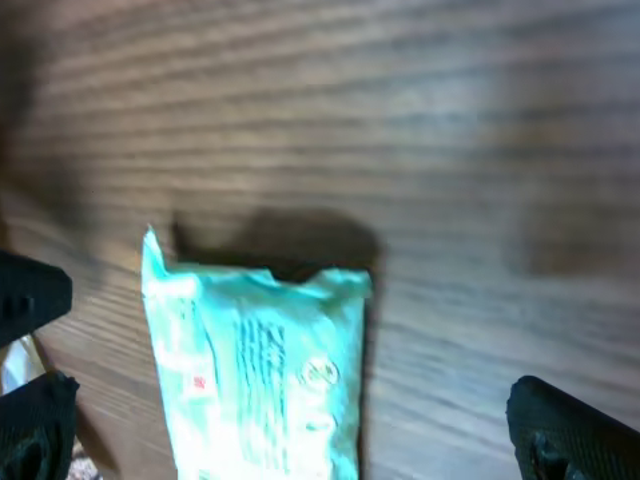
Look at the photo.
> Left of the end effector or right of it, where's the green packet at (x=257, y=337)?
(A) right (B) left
(B)
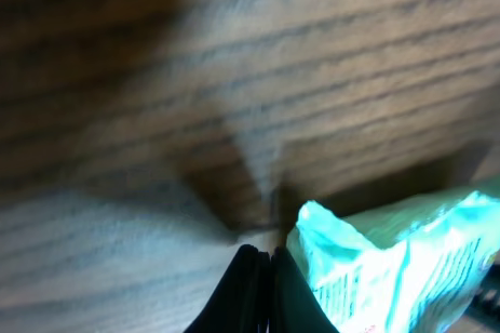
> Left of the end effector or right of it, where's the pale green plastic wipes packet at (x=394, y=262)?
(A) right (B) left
(A)
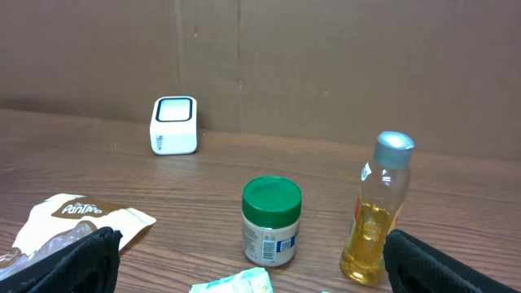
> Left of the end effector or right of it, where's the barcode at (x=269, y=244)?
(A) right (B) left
(A)
